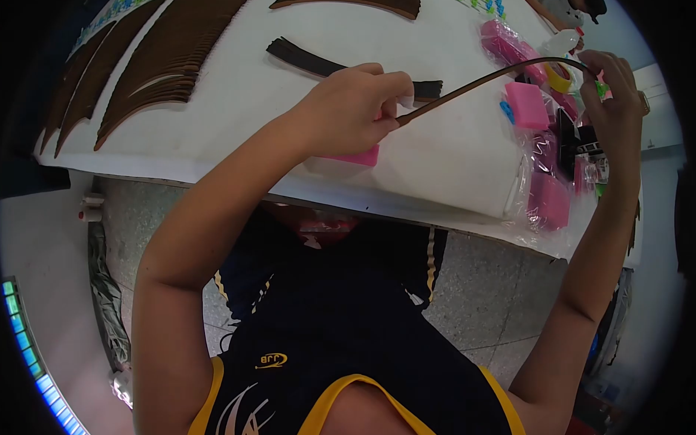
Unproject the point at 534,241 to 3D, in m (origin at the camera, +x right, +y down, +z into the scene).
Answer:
(0.384, 0.047, 0.349)

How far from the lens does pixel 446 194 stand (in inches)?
13.48

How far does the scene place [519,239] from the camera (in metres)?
0.373

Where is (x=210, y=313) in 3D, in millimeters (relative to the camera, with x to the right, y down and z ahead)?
(-720, 504, 957)

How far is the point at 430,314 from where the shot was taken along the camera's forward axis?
1072 millimetres

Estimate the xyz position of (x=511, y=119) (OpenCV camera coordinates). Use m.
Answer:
(0.340, -0.205, 0.349)

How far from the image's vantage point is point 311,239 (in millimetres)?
595

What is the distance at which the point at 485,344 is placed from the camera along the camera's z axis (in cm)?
110.6

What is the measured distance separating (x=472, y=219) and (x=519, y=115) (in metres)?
0.249

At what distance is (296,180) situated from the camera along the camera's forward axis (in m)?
0.343

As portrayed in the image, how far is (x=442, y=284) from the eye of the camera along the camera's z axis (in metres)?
1.090

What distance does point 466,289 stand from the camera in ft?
3.606

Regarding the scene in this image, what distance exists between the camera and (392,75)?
185 mm
